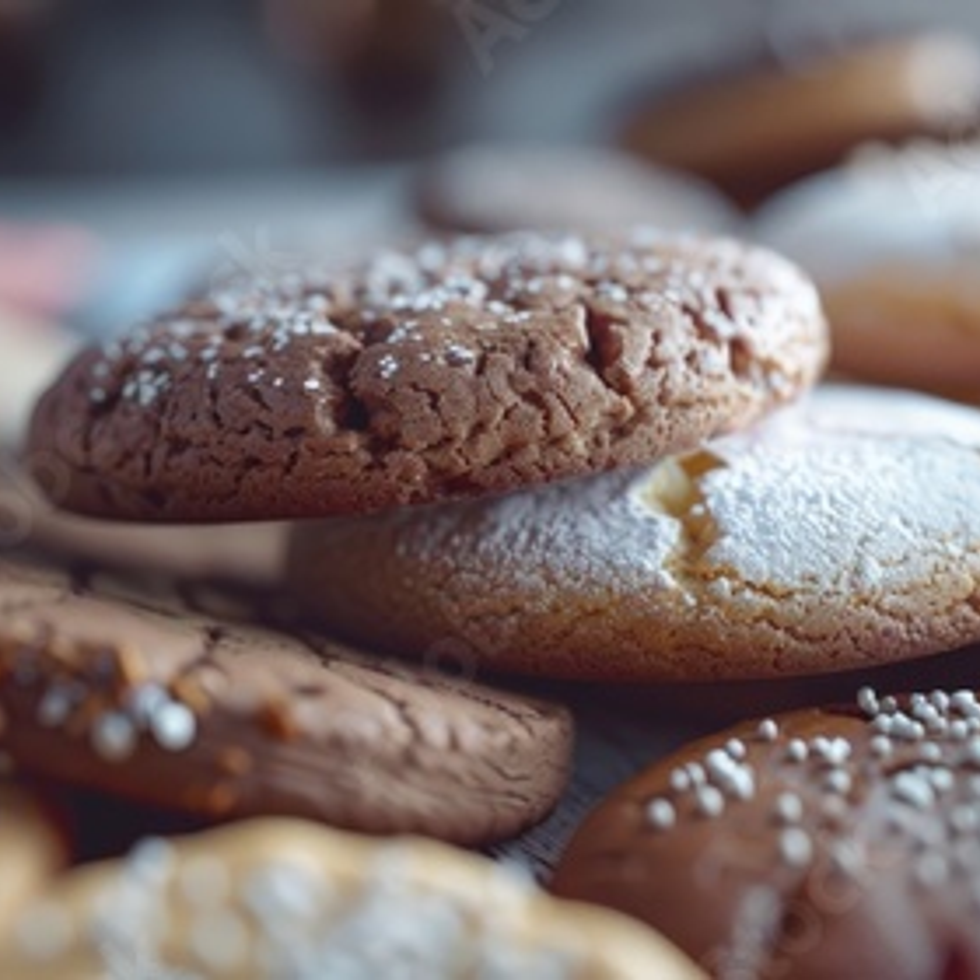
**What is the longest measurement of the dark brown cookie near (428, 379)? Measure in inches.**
It comes to about 2.5 inches.

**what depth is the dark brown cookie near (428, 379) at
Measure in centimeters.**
It's roughly 19.1 centimeters from the lens.

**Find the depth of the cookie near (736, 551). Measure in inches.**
Approximately 7.7 inches.

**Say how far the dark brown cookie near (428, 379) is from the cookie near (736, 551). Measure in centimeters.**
Around 2.8 centimeters.

